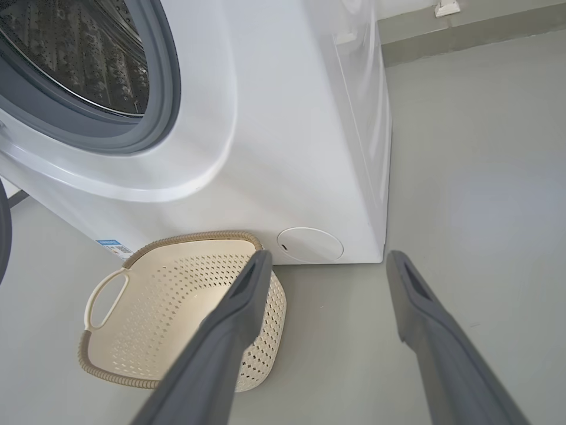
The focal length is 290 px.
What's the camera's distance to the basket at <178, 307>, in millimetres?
approximately 598 millimetres

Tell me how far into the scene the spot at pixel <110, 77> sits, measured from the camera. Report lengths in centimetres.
approximately 51.4 centimetres

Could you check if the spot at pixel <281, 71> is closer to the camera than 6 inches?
no

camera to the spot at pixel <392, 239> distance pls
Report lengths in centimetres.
approximately 48.2 centimetres

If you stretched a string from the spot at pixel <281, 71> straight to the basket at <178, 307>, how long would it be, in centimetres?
approximately 51.1 centimetres

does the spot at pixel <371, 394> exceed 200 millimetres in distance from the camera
yes

